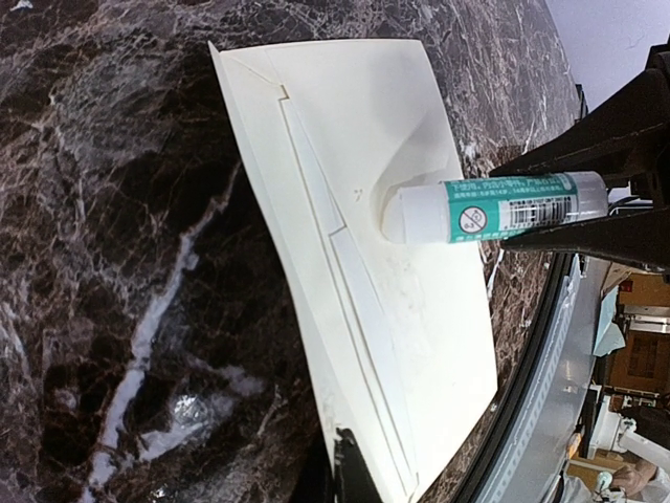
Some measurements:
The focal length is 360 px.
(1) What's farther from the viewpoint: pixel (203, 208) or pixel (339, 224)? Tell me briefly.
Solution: Of pixel (203, 208) and pixel (339, 224), the camera is farther from pixel (339, 224).
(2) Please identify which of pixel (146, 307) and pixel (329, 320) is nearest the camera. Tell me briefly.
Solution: From the camera's viewpoint, the closer of pixel (146, 307) and pixel (329, 320) is pixel (146, 307).
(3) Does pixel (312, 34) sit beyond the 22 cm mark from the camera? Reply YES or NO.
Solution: NO.
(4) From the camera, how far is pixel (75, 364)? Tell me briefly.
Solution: The estimated depth of pixel (75, 364) from the camera is 6.9 cm.
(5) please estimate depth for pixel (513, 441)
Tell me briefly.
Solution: From the viewpoint of this photo, pixel (513, 441) is 25.2 cm away.
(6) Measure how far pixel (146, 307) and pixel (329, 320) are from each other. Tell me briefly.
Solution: The actual distance between pixel (146, 307) and pixel (329, 320) is close to 6.0 cm.
